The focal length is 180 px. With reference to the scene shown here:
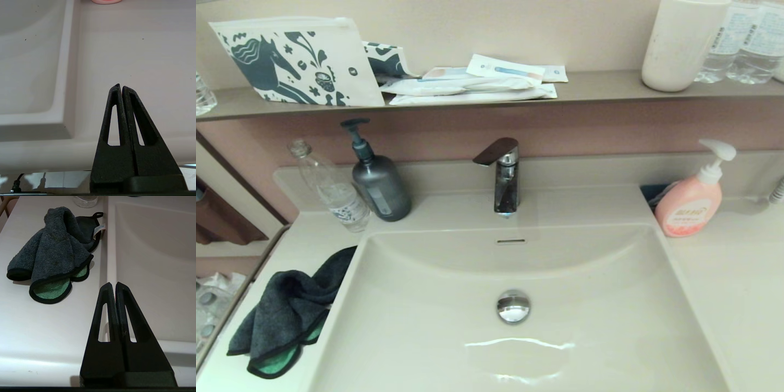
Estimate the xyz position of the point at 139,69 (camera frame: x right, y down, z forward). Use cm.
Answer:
(7.4, -5.2, 31.1)

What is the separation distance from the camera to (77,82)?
30.5cm

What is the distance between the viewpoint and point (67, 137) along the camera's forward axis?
0.801ft

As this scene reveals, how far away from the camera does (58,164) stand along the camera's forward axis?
0.240 meters

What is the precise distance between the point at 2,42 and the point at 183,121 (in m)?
0.434

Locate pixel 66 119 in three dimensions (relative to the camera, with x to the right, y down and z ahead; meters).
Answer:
(-0.040, 0.028, 0.228)

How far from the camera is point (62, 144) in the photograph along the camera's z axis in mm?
245

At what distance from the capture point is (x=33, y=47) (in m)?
0.399

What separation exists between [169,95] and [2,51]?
0.379 m

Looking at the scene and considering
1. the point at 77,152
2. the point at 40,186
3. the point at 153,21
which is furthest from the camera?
the point at 40,186

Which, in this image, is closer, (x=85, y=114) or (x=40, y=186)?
(x=85, y=114)

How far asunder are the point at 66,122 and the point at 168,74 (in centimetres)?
19.4

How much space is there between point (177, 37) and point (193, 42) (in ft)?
0.109

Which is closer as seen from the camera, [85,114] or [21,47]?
[85,114]

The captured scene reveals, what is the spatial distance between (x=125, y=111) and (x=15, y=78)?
0.323 meters

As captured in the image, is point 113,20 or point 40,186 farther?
point 40,186

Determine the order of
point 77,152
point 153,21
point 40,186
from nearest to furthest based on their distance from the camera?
point 77,152, point 153,21, point 40,186

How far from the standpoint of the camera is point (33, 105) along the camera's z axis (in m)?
0.314

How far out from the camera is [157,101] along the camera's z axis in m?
0.276

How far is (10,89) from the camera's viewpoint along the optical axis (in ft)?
1.151

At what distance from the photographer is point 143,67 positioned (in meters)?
0.312

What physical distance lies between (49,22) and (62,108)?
269 millimetres

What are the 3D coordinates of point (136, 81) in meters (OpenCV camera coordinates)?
(0.066, -0.028, 0.298)
